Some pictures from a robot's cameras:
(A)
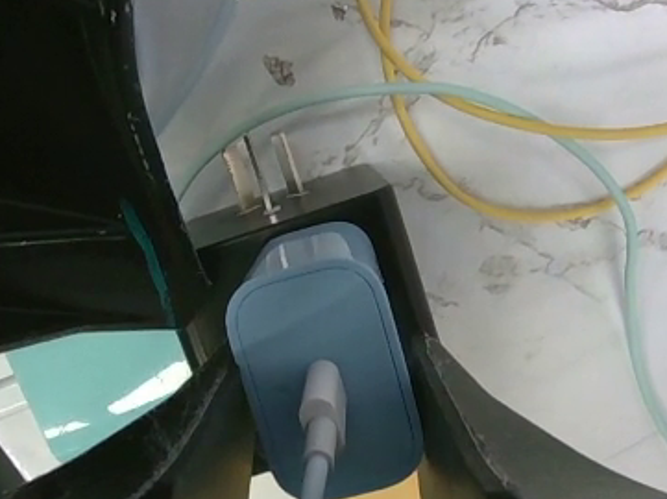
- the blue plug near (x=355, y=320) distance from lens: 0.122 m
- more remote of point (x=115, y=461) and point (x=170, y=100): Point (x=170, y=100)
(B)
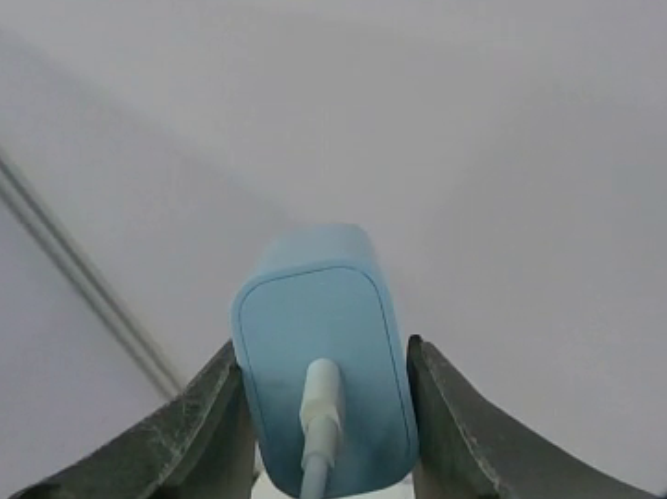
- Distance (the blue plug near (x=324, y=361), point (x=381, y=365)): 0.010 m
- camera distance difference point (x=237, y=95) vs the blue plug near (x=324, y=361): 0.526 m
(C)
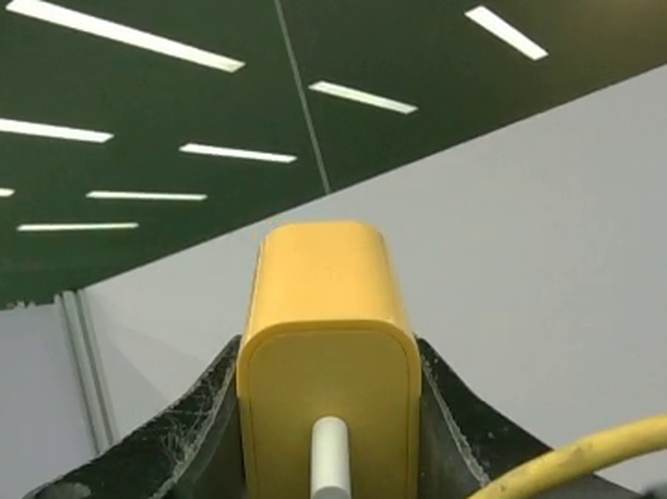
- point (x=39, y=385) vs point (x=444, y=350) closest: Point (x=444, y=350)
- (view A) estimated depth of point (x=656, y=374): 0.240 m
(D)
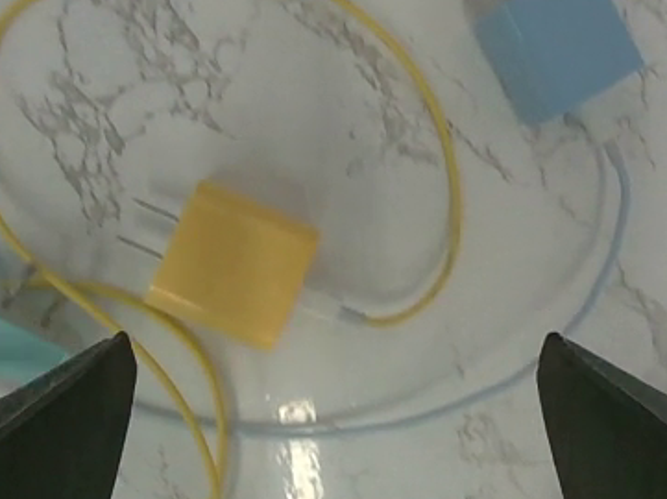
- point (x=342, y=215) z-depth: 0.253 m
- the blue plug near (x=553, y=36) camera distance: 0.239 m
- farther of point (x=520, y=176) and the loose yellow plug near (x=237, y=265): Point (x=520, y=176)
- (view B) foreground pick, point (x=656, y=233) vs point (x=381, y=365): Point (x=381, y=365)
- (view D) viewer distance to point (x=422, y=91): 0.257 m
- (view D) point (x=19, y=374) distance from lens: 0.205 m
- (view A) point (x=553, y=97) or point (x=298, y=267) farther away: Point (x=553, y=97)
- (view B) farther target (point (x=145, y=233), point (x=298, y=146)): Point (x=145, y=233)
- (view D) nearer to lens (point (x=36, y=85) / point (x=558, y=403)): Point (x=558, y=403)
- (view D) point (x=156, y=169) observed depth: 0.241 m
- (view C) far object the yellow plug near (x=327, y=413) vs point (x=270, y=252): Point (x=270, y=252)
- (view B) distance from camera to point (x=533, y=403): 0.739 m
